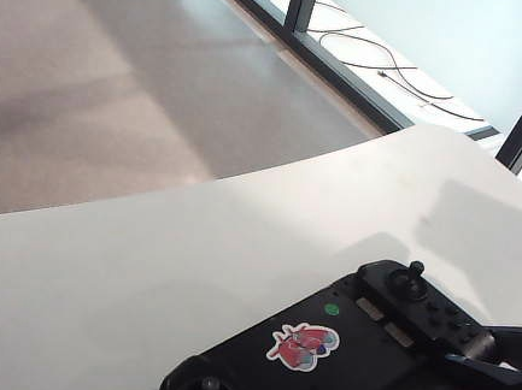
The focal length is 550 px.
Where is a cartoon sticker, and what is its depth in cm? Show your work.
Pixel: (303, 343)
Edges: (275, 341), (329, 352)
Apparent span = sqrt((329 - 275)^2 + (352 - 341)^2) = 55 px
Actual span ≈ 3.5 cm
Distance from the camera = focal length * actual span / apparent span = 550 * 3.5 / 55 = 35.0 cm
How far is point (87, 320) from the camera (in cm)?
35.7
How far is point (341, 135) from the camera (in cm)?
187.9
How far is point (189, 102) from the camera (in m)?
1.817
